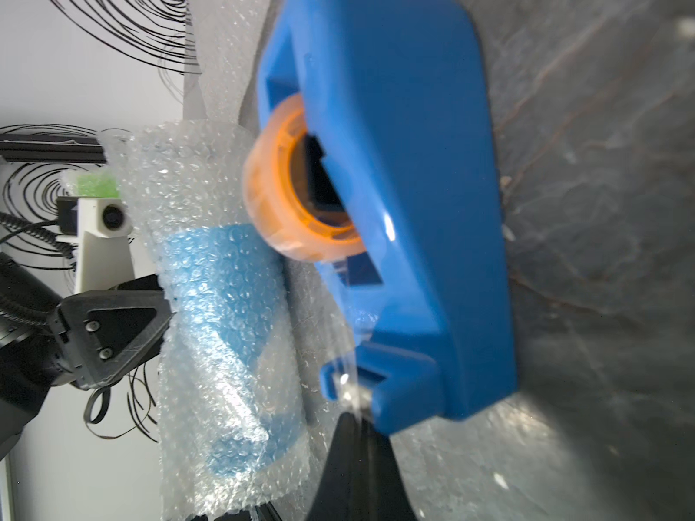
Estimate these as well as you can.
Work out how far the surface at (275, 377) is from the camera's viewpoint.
approx. 22.2 cm
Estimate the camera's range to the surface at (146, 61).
approx. 58.8 cm
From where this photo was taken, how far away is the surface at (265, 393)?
approx. 21.6 cm
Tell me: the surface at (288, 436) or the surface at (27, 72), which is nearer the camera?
the surface at (288, 436)
